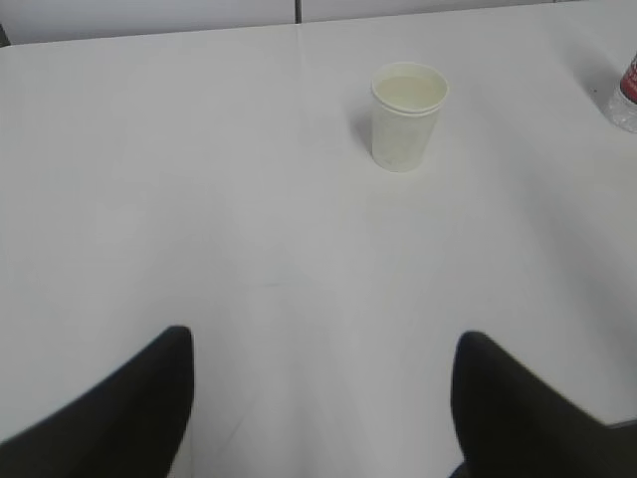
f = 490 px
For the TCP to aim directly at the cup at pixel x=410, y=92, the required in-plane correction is 8.2 centimeters to the right and 2.1 centimeters up.
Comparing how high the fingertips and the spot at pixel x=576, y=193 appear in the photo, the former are lower.
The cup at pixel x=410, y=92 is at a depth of 46.4 centimeters.
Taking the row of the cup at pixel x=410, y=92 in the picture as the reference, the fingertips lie below it.
